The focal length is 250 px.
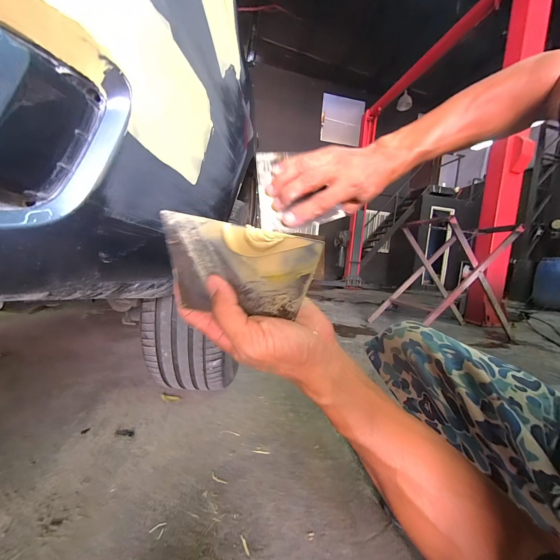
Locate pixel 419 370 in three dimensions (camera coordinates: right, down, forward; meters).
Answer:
(0.255, 0.166, 0.455)

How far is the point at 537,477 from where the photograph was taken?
0.974 feet

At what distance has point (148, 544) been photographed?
0.442 metres

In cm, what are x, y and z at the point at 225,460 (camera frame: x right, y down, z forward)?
(-14.0, 46.1, 63.5)

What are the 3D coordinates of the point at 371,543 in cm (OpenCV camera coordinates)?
(17.9, 51.7, 48.6)

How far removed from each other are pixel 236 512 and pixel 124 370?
0.843 metres

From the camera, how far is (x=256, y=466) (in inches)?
24.57

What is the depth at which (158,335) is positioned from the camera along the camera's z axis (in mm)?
680

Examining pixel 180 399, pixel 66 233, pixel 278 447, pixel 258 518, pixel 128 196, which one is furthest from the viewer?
pixel 180 399

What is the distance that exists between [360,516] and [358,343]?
4.163ft

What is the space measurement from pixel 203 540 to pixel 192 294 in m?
0.523

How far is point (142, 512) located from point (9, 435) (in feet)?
1.494

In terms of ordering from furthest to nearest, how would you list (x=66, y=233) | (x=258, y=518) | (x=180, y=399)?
(x=180, y=399) → (x=258, y=518) → (x=66, y=233)

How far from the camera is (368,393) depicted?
0.223 meters

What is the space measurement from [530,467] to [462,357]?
167 mm

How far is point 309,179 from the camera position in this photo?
28.4cm

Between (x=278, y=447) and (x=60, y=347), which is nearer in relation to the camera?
(x=278, y=447)

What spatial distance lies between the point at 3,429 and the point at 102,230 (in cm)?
79.9

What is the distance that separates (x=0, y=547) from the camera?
423mm

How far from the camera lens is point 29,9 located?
194mm

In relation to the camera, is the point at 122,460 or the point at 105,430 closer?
the point at 122,460

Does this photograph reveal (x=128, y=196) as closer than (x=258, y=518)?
Yes

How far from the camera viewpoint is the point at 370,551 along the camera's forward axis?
18.64 inches
